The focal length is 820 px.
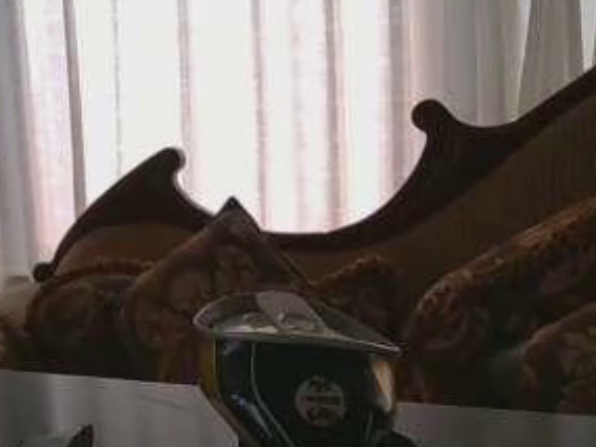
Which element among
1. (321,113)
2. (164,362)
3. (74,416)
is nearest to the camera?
(74,416)

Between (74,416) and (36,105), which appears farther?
(36,105)

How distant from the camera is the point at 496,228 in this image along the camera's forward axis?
1.549 meters

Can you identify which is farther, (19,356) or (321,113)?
(321,113)

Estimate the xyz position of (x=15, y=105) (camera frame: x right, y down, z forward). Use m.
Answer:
(-0.872, -0.368, 2.470)

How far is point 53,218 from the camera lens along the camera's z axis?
249.2 cm

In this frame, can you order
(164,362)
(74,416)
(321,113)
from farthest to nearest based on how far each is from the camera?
(321,113), (164,362), (74,416)

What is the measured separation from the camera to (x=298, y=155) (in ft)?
7.546

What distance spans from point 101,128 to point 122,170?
142mm

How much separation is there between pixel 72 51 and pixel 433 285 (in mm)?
1462

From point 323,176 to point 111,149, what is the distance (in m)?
0.641

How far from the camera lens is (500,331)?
1.319 m

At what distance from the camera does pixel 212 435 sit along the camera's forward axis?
0.384 metres

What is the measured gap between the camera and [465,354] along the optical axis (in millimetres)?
1323

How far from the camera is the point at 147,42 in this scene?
234.7 centimetres

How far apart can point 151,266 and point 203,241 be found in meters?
0.136

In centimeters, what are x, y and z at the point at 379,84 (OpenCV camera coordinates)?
(20.9, -36.6, 222.3)

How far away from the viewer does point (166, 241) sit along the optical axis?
5.634 feet

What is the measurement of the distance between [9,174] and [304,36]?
101.6cm

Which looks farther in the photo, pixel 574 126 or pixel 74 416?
pixel 574 126

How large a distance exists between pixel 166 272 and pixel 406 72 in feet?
3.402

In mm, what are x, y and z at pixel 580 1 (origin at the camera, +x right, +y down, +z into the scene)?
(670, -533, 2081)

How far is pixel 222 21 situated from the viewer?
229.2 centimetres
